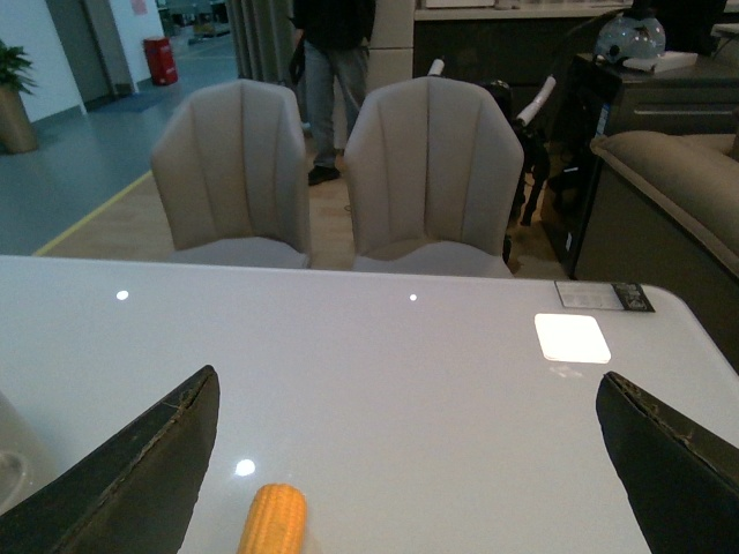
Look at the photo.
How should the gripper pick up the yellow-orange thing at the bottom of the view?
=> Close the jaws gently around its sides so it doesn't get squashed or roll away.
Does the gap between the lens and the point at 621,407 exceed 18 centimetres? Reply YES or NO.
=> NO
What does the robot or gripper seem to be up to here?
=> It seems to be reaching over a white table, perhaps to pick up the item near its jaws.
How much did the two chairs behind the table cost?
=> The photo can't tell me their price.
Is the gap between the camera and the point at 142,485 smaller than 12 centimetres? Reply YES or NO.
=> YES
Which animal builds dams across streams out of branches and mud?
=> The beaver.
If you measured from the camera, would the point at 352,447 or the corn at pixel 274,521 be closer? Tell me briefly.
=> The corn at pixel 274,521, it seems.
